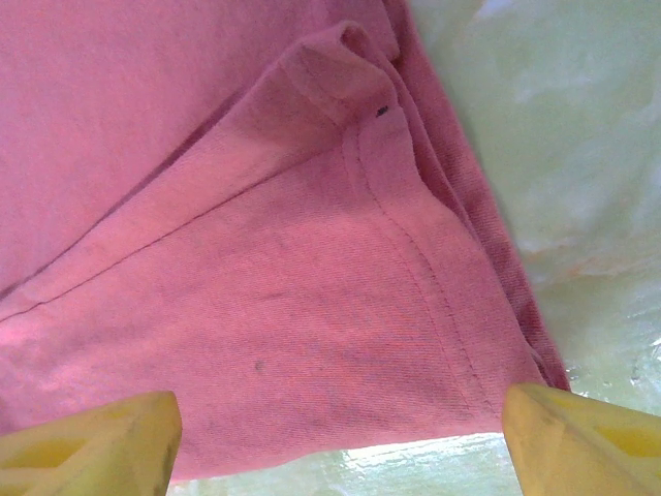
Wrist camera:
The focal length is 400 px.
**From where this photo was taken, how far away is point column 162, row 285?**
approx. 16.9 cm

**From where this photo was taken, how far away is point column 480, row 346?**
approx. 11.5 cm

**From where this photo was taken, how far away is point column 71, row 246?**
approx. 18.9 cm

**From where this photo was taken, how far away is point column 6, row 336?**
approx. 23.4 cm

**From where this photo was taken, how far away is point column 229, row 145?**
approx. 12.4 cm

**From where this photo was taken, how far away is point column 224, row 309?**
approx. 15.7 cm

